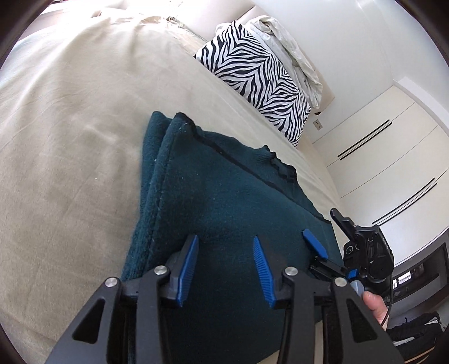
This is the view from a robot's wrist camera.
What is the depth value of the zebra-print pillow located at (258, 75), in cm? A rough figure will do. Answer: It's roughly 52 cm from the lens.
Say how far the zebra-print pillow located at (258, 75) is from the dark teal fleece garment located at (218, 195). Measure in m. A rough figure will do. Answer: I get 0.59 m.
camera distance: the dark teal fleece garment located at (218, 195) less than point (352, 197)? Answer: yes
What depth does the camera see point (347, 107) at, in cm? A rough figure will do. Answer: Looks like 165 cm.
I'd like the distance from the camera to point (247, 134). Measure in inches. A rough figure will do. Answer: Roughly 13 in.
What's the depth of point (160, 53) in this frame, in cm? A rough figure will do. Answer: I'd estimate 27 cm.
